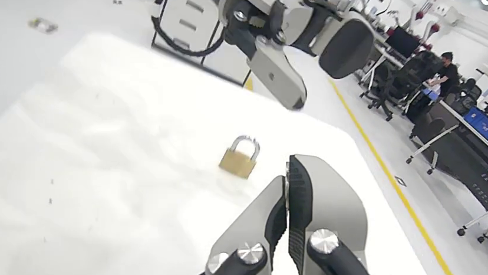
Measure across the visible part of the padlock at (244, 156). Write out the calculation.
Actual size ≈ 4.3 cm
Endpoints: (227, 148), (256, 163)
Size in the image = √((256 − 227)² + (163 − 148)²) = 33 px
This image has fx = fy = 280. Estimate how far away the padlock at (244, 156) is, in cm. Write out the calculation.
Distance = focal length × actual size ÷ size in the image = 280 × 4.3 ÷ 33 = 36.5 cm
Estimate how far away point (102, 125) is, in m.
0.34
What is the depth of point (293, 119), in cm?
63.5
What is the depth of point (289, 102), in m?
0.20
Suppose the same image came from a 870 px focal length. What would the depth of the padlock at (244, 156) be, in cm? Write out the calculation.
Distance = focal length × actual size ÷ size in the image = 870 × 4.3 ÷ 33 = 113.4 cm
